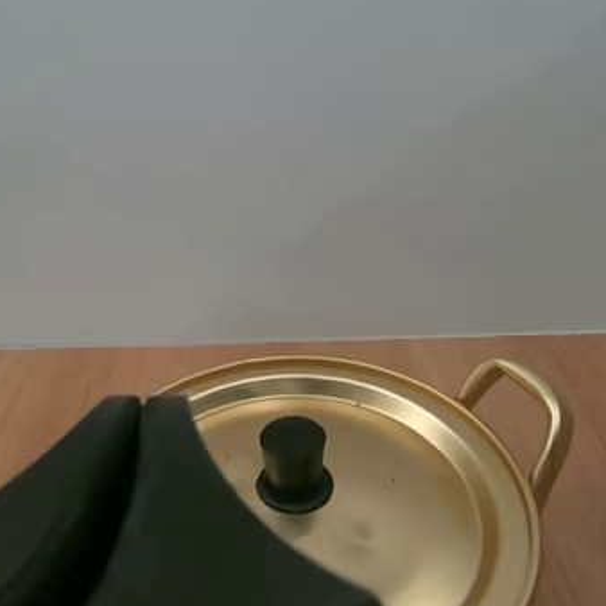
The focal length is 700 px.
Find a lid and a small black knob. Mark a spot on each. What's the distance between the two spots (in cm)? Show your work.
Lid: at (384, 481), depth ≈ 25.2 cm
Small black knob: at (293, 483), depth ≈ 23.9 cm
Gap across the image ≈ 3.5 cm
Depth gap = 25.2 − 23.9 = 1.3 cm
Total distance = √(gap across the image² + depth gap²) = √(3.5² + 1.3²) = 3.7 cm
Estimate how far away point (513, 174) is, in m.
0.40
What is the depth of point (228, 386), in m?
0.31
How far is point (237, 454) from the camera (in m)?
0.27
